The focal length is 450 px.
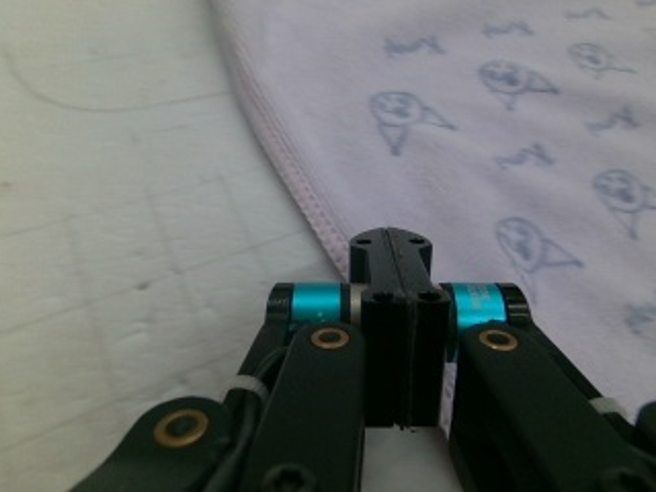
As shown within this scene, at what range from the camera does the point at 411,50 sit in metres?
0.18

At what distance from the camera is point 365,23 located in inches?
7.15

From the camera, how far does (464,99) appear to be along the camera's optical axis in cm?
16.8

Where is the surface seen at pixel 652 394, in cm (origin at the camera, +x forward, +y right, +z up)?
(10.0, 7.5, -3.4)

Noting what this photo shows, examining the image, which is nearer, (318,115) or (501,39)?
(318,115)

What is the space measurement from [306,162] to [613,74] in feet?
0.52

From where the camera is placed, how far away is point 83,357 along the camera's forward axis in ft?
0.32

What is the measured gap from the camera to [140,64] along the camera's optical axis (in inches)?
5.78

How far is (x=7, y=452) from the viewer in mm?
87

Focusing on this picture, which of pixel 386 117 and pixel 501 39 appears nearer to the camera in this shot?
pixel 386 117

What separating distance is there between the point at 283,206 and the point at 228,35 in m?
0.08

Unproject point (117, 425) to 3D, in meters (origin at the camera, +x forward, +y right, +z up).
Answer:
(0.092, -0.043, -0.037)

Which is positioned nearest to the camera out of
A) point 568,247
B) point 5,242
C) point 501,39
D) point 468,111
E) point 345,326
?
point 345,326

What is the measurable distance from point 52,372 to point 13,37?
0.366 ft

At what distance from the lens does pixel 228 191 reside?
127 millimetres

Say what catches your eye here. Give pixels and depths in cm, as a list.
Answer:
- cloth [542,132]: 16.6 cm

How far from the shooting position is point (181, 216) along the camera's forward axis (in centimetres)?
12.0

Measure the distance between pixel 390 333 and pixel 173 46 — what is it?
0.13 metres
